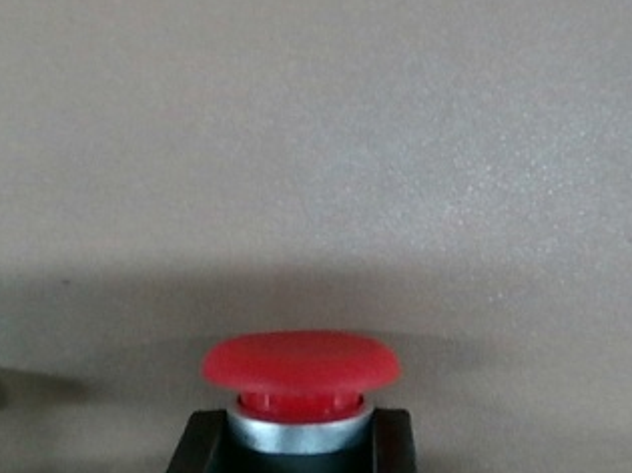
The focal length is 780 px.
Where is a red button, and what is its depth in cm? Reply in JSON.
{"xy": [297, 377], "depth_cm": 14.4}
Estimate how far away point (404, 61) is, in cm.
18.2
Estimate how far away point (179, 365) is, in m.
0.177
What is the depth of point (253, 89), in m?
0.181
